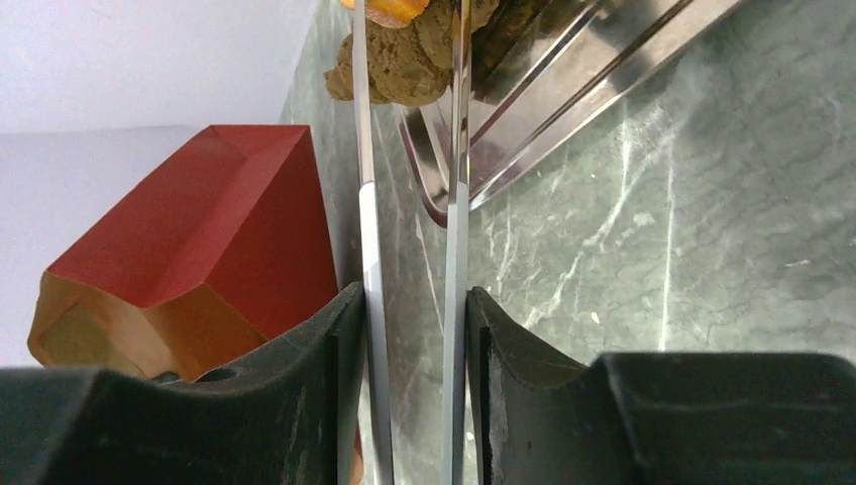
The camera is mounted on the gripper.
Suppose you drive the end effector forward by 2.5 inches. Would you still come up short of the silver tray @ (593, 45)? yes
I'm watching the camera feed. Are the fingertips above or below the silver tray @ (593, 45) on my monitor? below
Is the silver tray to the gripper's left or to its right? right
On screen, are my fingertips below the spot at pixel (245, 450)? no
